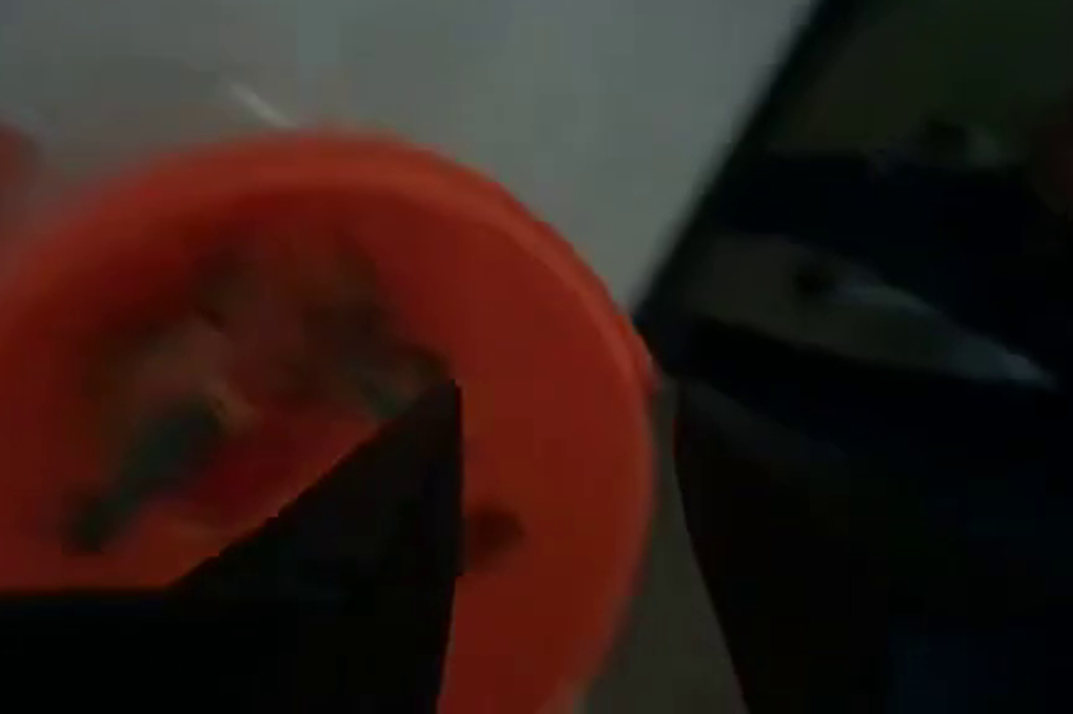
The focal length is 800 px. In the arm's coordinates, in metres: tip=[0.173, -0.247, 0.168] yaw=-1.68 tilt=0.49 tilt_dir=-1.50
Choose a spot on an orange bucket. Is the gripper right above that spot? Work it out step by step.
Orange bucket: at (562, 417)
Going straight down, the gripper lands at: (296, 224)
Gap right in the image ~ 0.035 m
Gap up in the image ~ -0.030 m
Image right, in the arm's axes = (cos(yaw), sin(yaw)) = (cos(-1.68), sin(-1.68)) = (-0.109, -0.994)
Image up, in the arm's axes = (-sin(yaw), cos(yaw)) = (0.994, -0.109)
Move = gap right * image right + gap up * image up = 0.035 * (-0.109, -0.994) + (-0.030) * (0.994, -0.109) = (-0.034, -0.032) m
New position = tip + move = (0.173, -0.247) + (-0.034, -0.032) = (0.139, -0.279) m
Length of the move = sqrt((-0.034)**2 + (-0.032)**2) = 0.047 m
Lined up (within 0.02 m)? 0.047 >= 0.02, so no
